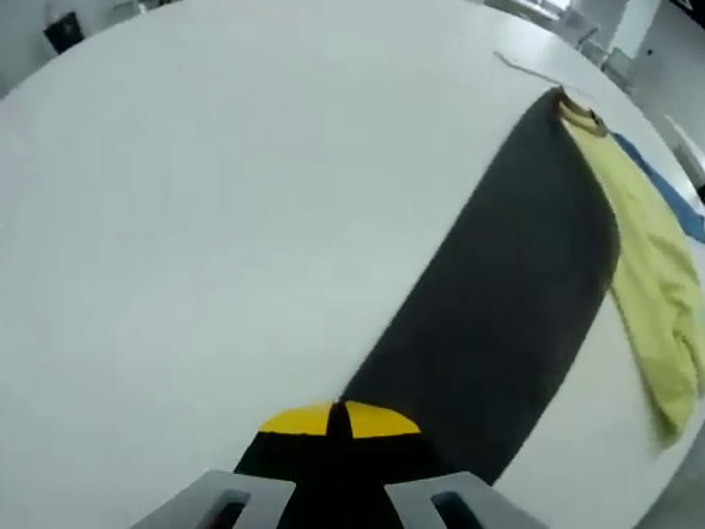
(1) Quick one: depth of the point at (571, 212) in inches? Round it.
Solution: approx. 8 in
(2) Relative to the camera, is the dark grey sleeve seen at (508, 298) nearer than the point at (464, 68)?
Solution: yep
(3) Depth of the point at (434, 208) from the viewer in inches? Round it.
Solution: approx. 7 in
(4) I'd like the distance from the camera to the point at (425, 44). (Unit: inches) Round it.
Solution: approx. 12 in
(5) Where along the depth axis is the point at (129, 442), counting from the camera in inches? Round it.
Solution: approx. 4 in
(6) what depth is the point at (498, 144) at
(Unit: inches) Round it.
Solution: approx. 9 in
